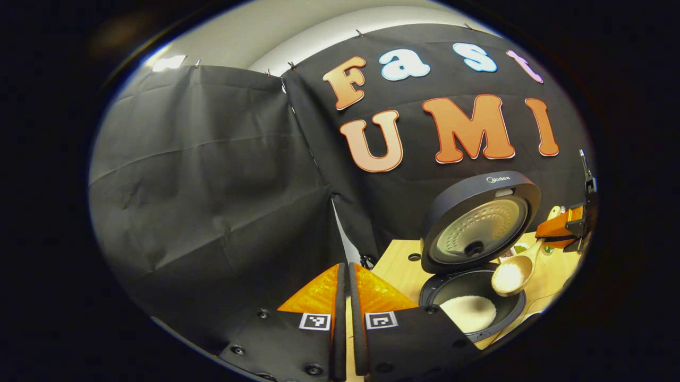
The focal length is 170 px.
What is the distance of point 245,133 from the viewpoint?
63.0 centimetres

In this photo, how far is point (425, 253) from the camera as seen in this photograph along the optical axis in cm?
24.5

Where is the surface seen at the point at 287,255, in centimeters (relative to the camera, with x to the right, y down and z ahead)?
(-24.7, 33.3, 72.8)

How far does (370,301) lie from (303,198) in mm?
801

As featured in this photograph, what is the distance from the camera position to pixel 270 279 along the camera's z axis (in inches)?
24.40

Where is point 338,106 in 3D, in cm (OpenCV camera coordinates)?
(-1.0, -53.5, 80.9)

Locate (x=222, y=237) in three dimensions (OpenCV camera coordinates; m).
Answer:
(-0.411, 0.174, 0.472)

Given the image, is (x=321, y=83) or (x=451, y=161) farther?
(x=321, y=83)

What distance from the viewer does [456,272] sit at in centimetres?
27.6

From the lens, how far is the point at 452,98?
0.459 meters

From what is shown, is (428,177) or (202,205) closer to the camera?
(202,205)

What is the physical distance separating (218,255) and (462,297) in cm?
75.6

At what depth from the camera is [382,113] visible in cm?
67.9

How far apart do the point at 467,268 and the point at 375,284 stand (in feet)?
1.075

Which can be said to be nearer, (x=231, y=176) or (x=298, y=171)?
(x=231, y=176)

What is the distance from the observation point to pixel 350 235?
1.110 m

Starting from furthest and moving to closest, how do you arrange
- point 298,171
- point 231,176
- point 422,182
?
point 298,171, point 422,182, point 231,176

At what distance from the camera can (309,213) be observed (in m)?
0.877

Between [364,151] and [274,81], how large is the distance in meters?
0.832

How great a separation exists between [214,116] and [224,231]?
0.534m

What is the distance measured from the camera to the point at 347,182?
998 mm

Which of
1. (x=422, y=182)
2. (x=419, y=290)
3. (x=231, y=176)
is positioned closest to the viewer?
(x=419, y=290)

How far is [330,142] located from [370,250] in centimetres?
84.5
